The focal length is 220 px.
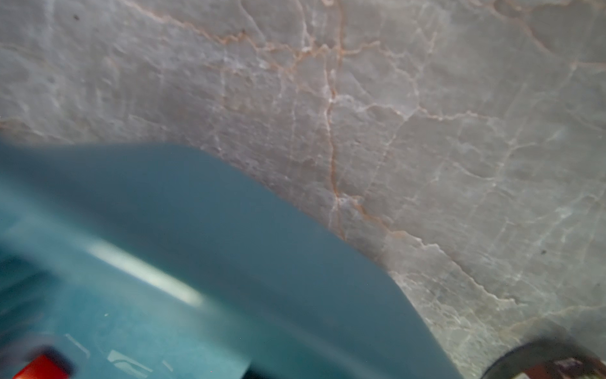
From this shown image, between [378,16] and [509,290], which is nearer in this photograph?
[378,16]

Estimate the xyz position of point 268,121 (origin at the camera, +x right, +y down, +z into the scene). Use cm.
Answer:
(-1.3, -2.3, 7.7)

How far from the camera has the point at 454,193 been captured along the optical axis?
8.6 centimetres

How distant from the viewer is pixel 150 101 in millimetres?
75

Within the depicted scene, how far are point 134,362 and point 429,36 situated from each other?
0.590 ft

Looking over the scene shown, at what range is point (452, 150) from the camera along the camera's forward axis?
0.08 meters

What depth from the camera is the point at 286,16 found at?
0.224 ft

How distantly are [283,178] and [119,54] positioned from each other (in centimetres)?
6.6

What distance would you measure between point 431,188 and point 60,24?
5.43 inches

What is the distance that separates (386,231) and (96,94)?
4.59 inches

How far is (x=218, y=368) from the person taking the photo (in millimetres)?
108

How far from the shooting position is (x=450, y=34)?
0.07 m

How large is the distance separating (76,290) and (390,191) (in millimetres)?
140

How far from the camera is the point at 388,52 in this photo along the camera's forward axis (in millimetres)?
72

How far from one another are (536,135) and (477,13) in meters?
0.05

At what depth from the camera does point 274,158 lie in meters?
0.08

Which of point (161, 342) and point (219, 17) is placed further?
point (161, 342)

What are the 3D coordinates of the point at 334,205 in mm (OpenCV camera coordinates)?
(13, 6, 86)

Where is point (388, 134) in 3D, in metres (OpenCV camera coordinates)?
(0.031, -0.019, 0.079)

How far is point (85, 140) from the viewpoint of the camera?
0.08m

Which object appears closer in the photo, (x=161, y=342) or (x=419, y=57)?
(x=419, y=57)
